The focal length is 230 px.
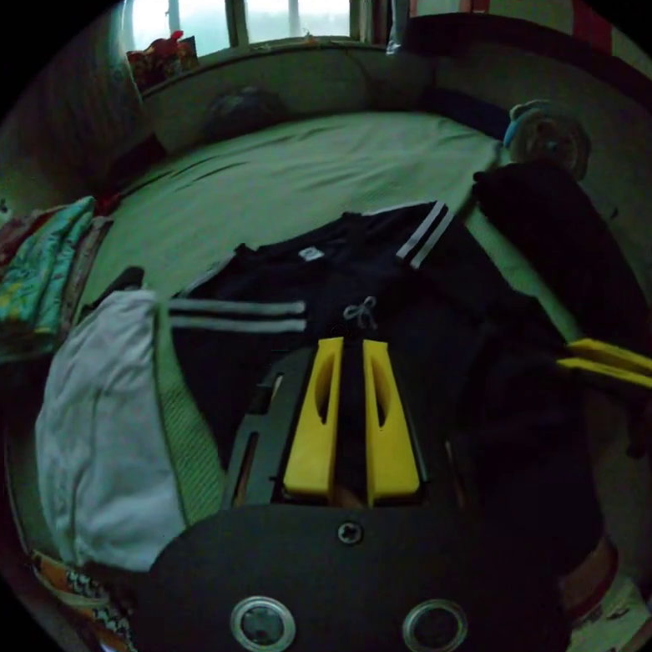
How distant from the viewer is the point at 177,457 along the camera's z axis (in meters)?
0.273

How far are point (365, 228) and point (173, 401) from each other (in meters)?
0.455

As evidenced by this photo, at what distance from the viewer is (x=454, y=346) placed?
308 mm

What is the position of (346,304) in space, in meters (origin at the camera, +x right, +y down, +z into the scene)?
(0.031, -0.033, 0.354)

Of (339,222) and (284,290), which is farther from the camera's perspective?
(339,222)

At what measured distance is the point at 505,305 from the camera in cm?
31.7

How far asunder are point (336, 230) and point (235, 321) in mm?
265

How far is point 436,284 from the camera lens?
364mm

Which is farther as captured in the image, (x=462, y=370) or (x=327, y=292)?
(x=327, y=292)

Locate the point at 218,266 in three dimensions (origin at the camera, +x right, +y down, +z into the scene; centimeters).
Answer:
(-19.4, -10.9, 39.6)

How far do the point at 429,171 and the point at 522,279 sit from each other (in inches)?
18.04

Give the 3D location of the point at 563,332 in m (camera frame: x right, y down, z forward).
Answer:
(0.444, -0.004, 0.293)

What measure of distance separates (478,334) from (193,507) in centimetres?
49.8

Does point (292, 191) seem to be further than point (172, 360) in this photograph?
Yes

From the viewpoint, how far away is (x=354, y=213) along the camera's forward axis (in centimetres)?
46.7

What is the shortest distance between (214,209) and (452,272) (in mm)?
611

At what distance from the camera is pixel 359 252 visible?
0.417 m

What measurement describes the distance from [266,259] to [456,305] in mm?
337

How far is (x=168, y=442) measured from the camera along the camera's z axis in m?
0.283

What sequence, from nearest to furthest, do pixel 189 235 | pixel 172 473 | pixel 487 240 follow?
pixel 172 473 < pixel 487 240 < pixel 189 235

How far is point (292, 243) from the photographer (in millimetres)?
442

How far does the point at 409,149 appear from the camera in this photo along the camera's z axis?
2.403 ft

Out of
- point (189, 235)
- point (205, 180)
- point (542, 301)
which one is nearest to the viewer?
point (542, 301)
